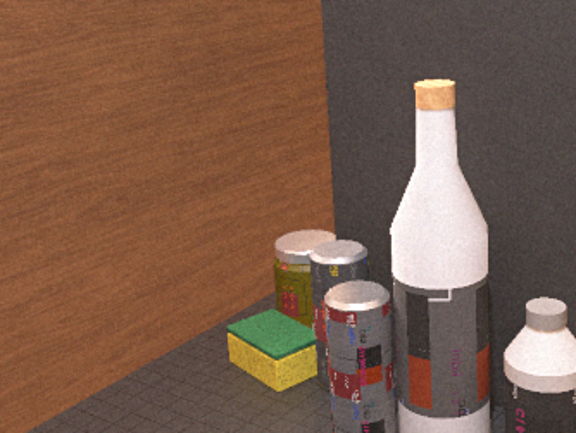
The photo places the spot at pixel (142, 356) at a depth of 1.214 m.
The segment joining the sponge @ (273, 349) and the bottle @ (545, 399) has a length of 0.279 m.
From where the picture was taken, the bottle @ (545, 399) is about 0.638 m away.
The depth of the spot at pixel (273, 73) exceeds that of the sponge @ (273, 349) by 0.498 m.
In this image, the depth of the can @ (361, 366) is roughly 0.695 m.
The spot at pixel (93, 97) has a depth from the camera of 1.080 m.
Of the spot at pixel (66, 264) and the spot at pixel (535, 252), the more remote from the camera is the spot at pixel (66, 264).
